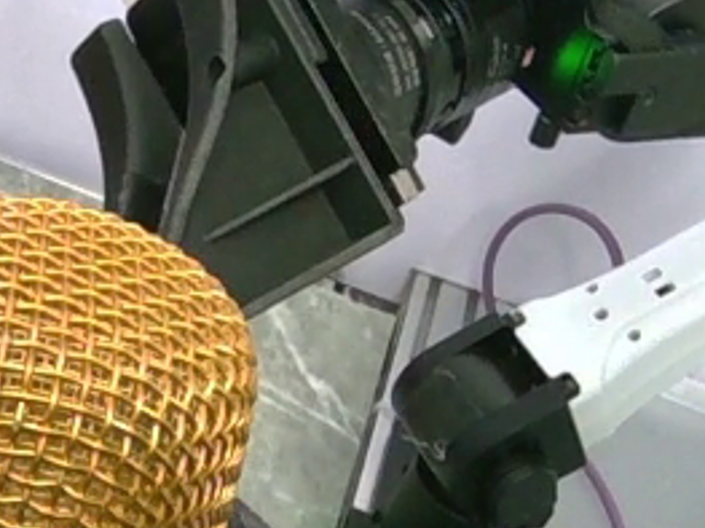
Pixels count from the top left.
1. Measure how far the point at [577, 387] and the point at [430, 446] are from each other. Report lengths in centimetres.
7.3 cm.
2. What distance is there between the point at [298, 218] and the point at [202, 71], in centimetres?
4.8 cm.
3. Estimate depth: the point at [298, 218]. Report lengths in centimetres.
32.6 cm.
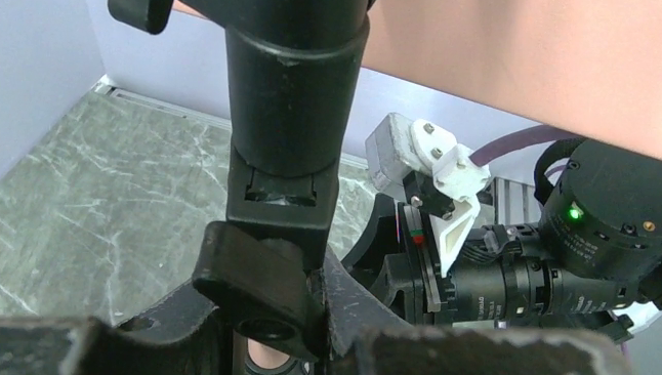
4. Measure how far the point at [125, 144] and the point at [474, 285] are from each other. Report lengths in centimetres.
59.2 cm.
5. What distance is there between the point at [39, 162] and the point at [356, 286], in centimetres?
68.5 cm.
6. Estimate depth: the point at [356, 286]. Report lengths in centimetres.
9.7 cm.
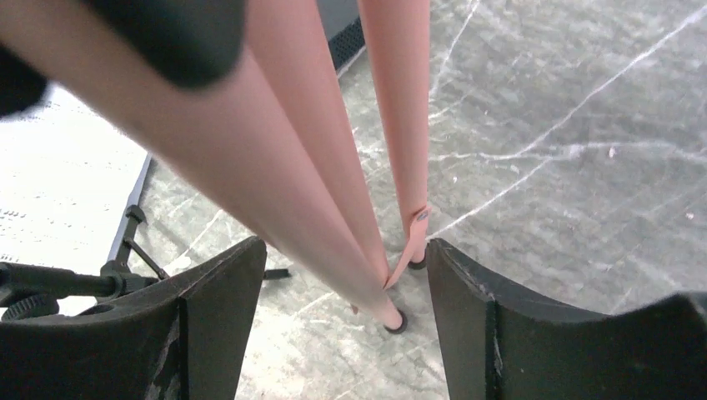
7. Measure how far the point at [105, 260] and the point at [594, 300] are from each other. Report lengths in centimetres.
44.3 cm.
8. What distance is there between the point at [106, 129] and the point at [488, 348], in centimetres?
45.9 cm.
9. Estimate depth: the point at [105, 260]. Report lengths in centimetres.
35.2 cm.
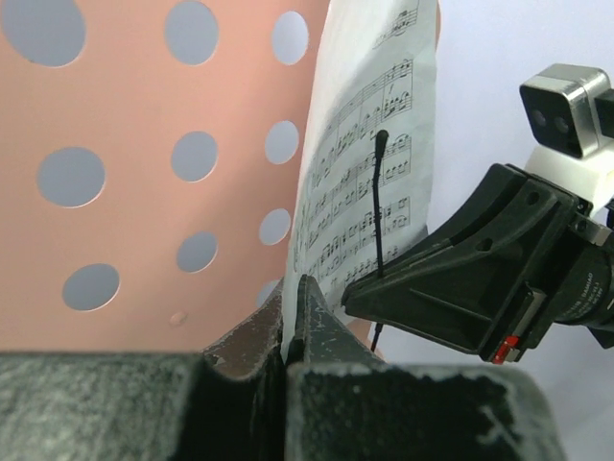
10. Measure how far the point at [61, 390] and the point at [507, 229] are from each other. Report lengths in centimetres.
21.4 cm.
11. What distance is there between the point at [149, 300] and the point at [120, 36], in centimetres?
10.0 cm.
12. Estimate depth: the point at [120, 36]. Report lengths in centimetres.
12.4 cm.
